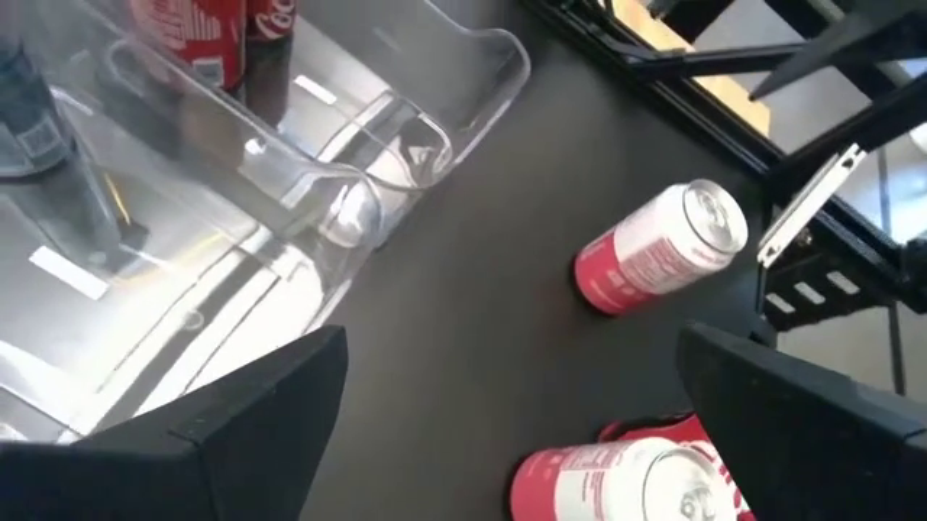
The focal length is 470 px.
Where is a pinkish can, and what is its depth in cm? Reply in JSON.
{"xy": [674, 243], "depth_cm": 30.5}
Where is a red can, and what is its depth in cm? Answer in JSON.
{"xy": [194, 26], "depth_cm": 26.6}
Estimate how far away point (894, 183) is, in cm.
253.5
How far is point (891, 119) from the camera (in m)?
0.480
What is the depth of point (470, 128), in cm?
39.9
